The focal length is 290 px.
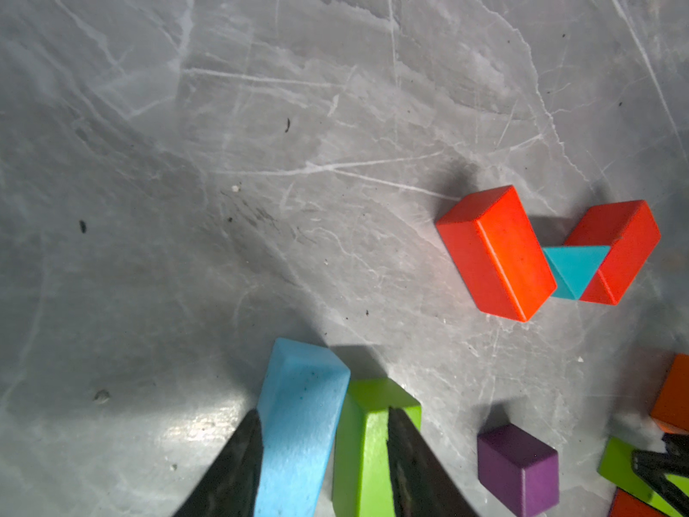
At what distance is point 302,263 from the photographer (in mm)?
137

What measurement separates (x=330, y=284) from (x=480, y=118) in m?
0.128

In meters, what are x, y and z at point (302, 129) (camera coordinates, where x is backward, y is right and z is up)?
(-0.135, -0.020, 0.057)

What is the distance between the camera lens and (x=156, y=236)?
0.114 meters

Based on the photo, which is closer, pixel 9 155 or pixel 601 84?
pixel 9 155

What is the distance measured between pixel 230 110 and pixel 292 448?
13.1 centimetres

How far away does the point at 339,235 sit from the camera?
0.469ft

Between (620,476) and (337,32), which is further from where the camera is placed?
(620,476)

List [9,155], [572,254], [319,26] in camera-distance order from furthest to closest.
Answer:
[572,254]
[319,26]
[9,155]

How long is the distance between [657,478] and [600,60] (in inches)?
10.46

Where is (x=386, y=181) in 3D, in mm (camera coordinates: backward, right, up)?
(-152, 21, 38)

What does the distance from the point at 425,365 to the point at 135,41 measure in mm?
193

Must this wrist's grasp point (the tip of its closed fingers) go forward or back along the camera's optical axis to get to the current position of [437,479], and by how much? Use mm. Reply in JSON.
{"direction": "back", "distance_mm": 29}

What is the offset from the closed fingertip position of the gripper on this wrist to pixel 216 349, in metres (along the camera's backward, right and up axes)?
(-0.029, -0.052, 0.014)

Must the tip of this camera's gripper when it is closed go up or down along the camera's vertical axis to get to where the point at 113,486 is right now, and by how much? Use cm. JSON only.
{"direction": "down", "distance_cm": 3.4}

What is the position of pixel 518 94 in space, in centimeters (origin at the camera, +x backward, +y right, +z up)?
(-18.4, 10.8, 9.5)

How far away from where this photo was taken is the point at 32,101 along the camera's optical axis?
0.324ft

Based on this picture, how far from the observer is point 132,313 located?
0.112m

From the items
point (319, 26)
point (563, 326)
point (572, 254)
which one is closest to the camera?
point (319, 26)

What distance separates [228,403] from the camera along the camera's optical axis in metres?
0.126

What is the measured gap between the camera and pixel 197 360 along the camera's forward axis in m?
0.121

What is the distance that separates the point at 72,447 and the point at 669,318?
40.6 centimetres

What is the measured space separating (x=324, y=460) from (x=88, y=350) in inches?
3.92

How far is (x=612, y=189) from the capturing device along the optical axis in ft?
0.722

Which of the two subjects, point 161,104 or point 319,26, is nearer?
point 161,104

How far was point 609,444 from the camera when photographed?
22.8cm

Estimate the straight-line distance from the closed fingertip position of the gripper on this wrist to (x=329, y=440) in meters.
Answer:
0.024
